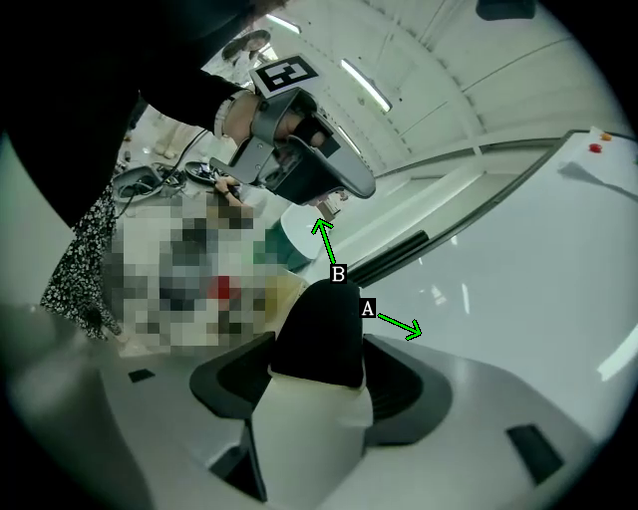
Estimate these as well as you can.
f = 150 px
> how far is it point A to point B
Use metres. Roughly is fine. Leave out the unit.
1.9
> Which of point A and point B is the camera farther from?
point B
